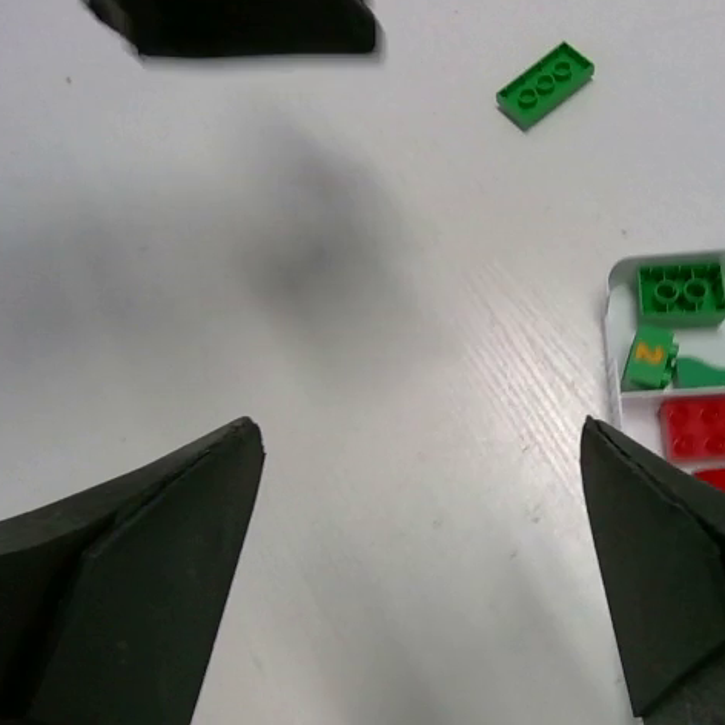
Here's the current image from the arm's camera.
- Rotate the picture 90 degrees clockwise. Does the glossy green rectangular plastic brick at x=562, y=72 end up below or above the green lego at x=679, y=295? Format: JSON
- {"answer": "above"}
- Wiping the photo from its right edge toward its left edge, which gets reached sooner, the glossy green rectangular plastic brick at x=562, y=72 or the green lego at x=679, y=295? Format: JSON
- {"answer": "the green lego"}
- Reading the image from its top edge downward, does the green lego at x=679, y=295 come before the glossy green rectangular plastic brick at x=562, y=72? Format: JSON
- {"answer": "no"}
